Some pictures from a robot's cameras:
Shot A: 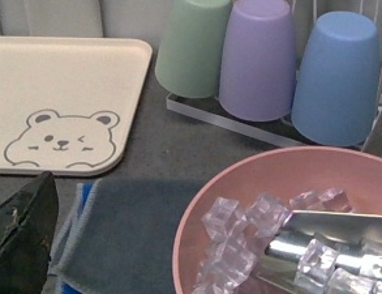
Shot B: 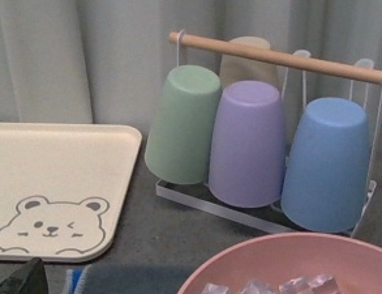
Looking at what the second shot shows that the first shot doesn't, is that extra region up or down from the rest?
Up
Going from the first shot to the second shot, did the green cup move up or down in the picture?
Down
